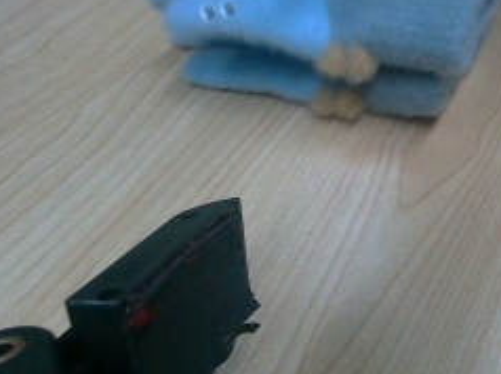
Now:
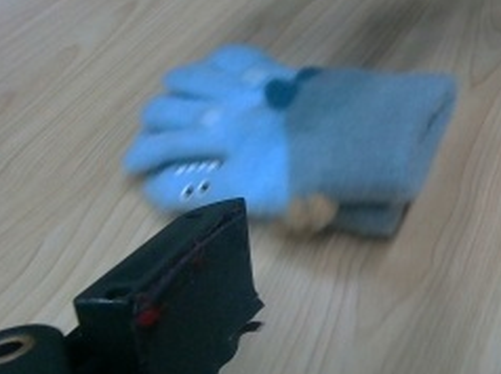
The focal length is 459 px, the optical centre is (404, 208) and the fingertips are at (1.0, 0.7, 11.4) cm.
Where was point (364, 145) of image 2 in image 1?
[418, 7]
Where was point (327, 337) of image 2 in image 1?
[368, 207]
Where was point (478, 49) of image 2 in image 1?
out of view
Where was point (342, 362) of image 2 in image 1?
[383, 226]
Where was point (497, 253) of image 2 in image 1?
out of view
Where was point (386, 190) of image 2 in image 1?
[437, 58]
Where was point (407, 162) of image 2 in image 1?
[463, 34]
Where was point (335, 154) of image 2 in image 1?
[386, 9]
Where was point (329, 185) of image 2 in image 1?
[376, 42]
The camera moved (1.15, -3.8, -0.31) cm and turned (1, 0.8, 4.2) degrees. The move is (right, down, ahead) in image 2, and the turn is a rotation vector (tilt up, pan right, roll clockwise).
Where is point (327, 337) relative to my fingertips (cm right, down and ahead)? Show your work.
In image 1: (368, 207)
Lens distortion: small
With the camera's turn undone = (368, 207) rotated by (-1, -0.8, -4.2) degrees = (362, 218)
Shift in y = 218 - 337 = -119 px
Pixels from centre = 218 - 208 = 10 px
Depth = (focal length · move down - pixels from centre · move ahead) / shift = (459 · (-3.8) - 10 · (-0.31)) / (-119) = (-1744.2 - (-3.1)) / (-119) = -1741.1 / (-119) = 14.6 cm
Right of the camera = (x - centre x) · depth / focal length = (327 - 404) · 14.6 / 459 = -2.4 cm
Down from the camera = (y - centre y) · depth / focal length = (337 - 208) · 14.6 / 459 = 4.1 cm
Offset = (right, down, depth) - fingertips = (-2.4, 4.1, 14.6) - (1.0, 0.7, 11.4) = (-3.4, 3.4, 3.2) cm
Between the fingers? no
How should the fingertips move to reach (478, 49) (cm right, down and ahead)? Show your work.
In image 1: out of view, so can't triangulate
Depth by eye ≈ 23.1 cm
Right of the camera = (x - centre x) · depth / focal length = (478 - 404) · 23.1 / 459 = 3.7 cm
Down from the camera = (y - centre y) · depth / focal length = (49 - 208) · 23.1 / 459 = -8.0 cm
Offset = (right, down, depth) - fingertips = (3.7, -8.0, 23.1) - (1.0, 0.7, 11.4) = (2.7, -8.7, 11.7) cm
Between the fingers? no
